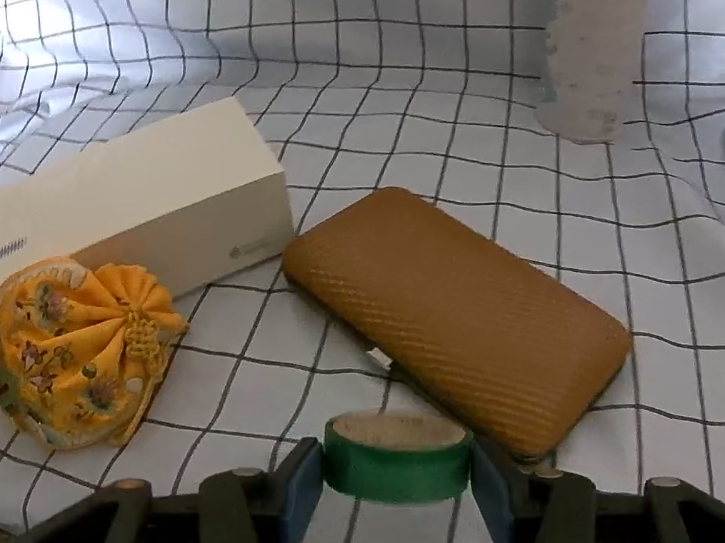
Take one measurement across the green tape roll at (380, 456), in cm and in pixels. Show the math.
True span: about 3.5 cm
Edges: (326, 456), (468, 459)
Span in pixels = sqrt((468 - 326)^2 + (459 - 456)^2) = 142 px
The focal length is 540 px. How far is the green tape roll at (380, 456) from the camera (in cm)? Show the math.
Depth = focal length * true span / span in pixels = 540 * 3.5 / 142 = 13.3 cm
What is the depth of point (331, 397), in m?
0.210
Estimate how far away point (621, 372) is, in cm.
20.9
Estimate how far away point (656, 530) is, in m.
0.070
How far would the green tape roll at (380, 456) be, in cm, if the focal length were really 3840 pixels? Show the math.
Depth = focal length * true span / span in pixels = 3840 * 3.5 / 142 = 94.6 cm
